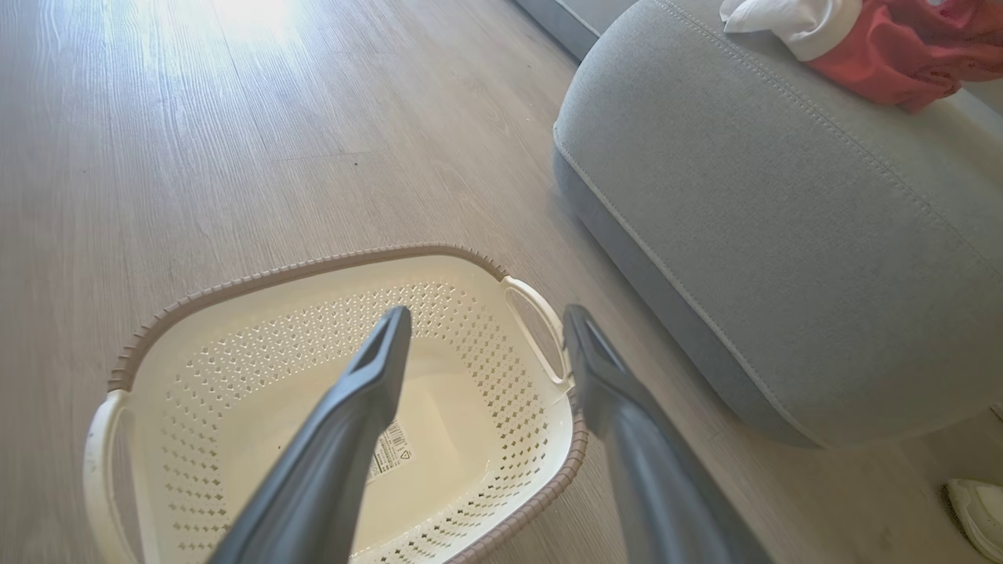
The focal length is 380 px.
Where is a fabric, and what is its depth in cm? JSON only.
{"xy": [802, 200], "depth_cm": 35.4}
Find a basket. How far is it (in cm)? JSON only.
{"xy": [228, 369], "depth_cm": 30.8}
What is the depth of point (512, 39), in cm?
105.3
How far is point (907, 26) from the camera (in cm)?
31.7
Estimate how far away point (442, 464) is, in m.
0.377
